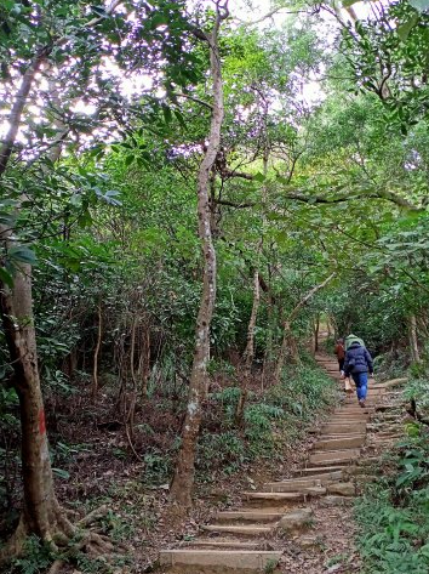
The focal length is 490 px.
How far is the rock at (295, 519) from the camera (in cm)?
537.1
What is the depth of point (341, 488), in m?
6.203
